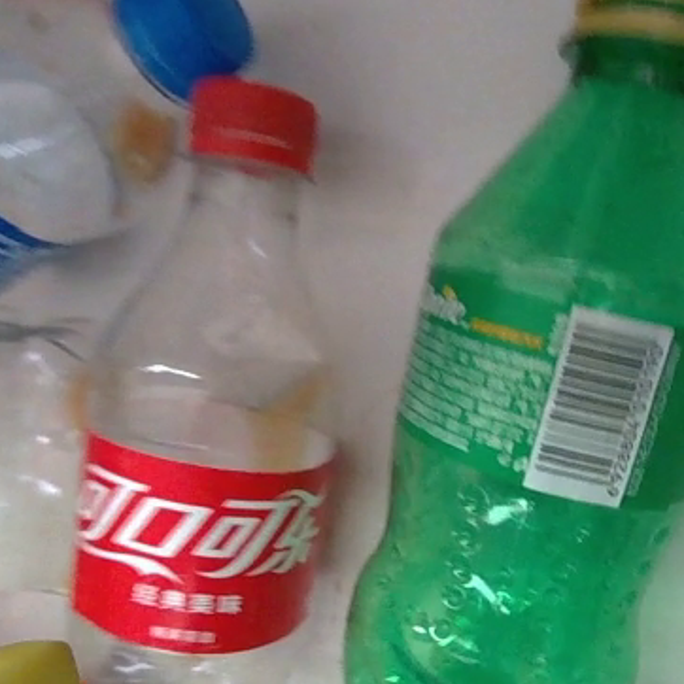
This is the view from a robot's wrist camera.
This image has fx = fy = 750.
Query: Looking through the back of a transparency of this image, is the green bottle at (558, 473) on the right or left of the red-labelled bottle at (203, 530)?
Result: left
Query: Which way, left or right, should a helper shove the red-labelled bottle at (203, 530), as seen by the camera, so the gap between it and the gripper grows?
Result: left
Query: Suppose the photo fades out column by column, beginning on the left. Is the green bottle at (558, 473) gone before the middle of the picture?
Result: no
